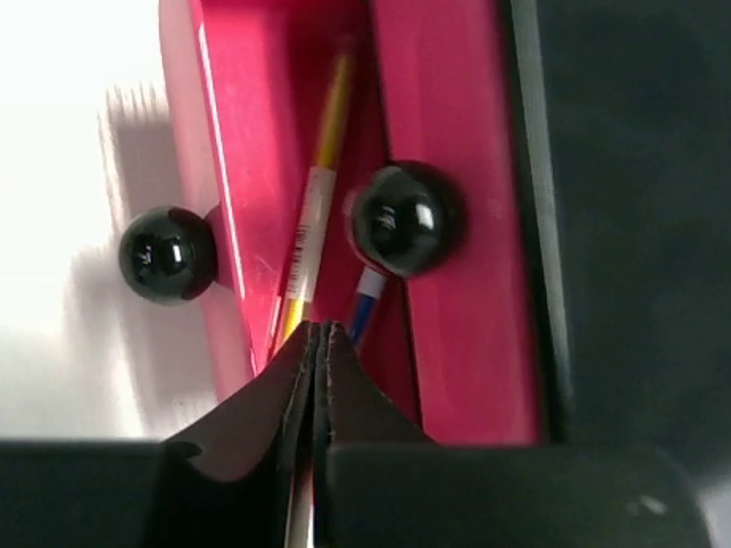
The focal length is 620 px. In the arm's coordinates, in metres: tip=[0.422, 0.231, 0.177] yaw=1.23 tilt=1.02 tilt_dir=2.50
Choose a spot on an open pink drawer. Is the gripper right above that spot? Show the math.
Open pink drawer: at (237, 84)
Going straight down, the gripper lands at: (257, 330)
Gap right in the picture ≈ -0.001 m
Gap up in the picture ≈ 0.087 m
Picture right, in the arm's axes = (cos(yaw), sin(yaw)) = (cos(1.23), sin(1.23)) = (0.334, 0.942)
Picture up, in the arm's axes = (-sin(yaw), cos(yaw)) = (-0.942, 0.334)
Move = gap right × picture right + gap up × picture up = -0.001 × (0.334, 0.942) + 0.087 × (-0.942, 0.334) = (-0.082, 0.028) m
New position = tip + move = (0.422, 0.231) + (-0.082, 0.028) = (0.340, 0.259) m
Distance to move = √((-0.082)² + 0.028²) = 0.087 m
Lined up (within 0.02 m)? 0.087 ≥ 0.02, so no
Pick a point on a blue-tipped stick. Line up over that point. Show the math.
Blue-tipped stick: at (369, 297)
Going straight down, the gripper lands at: (257, 330)
Gap right in the picture ≈ 0.053 m
Gap up in the picture ≈ 0.011 m
Picture right, in the arm's axes = (cos(yaw), sin(yaw)) = (cos(1.23), sin(1.23)) = (0.334, 0.942)
Picture up, in the arm's axes = (-sin(yaw), cos(yaw)) = (-0.942, 0.334)
Move = gap right × picture right + gap up × picture up = 0.053 × (0.334, 0.942) + 0.011 × (-0.942, 0.334) = (0.007, 0.054) m
New position = tip + move = (0.422, 0.231) + (0.007, 0.054) = (0.429, 0.285) m
Distance to move = √(0.007² + 0.054²) = 0.054 m
Lined up before the move (within 0.02 m)? 0.054 ≥ 0.02, so no
